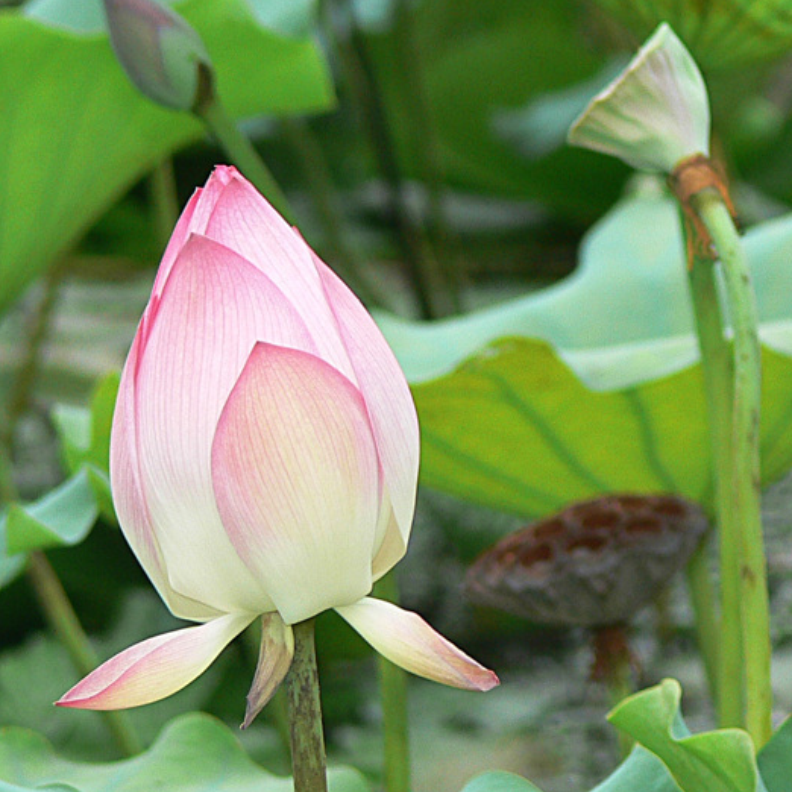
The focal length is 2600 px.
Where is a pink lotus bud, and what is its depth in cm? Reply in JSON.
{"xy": [258, 454], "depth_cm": 59.8}
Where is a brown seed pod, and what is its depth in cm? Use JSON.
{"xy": [590, 560], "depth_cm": 95.4}
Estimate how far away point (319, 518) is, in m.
0.601
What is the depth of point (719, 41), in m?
1.007
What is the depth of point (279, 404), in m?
0.600
